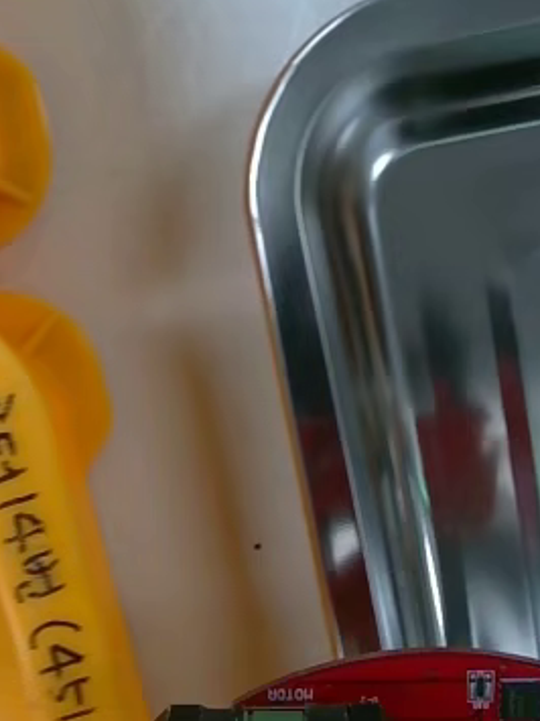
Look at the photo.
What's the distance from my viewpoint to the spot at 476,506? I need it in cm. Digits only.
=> 20
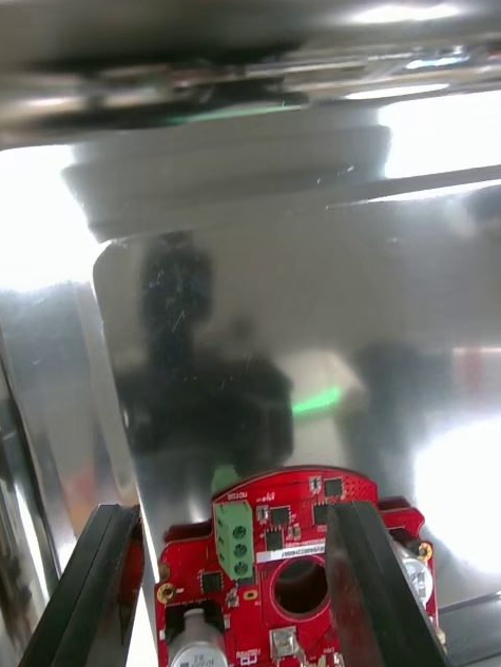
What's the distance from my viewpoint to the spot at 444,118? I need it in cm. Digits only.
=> 13
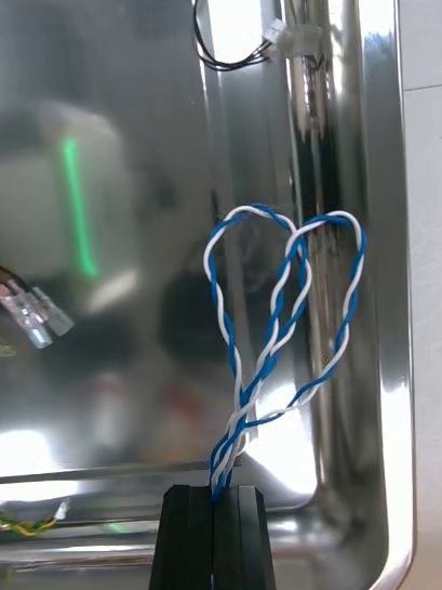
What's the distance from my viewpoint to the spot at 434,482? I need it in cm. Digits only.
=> 18
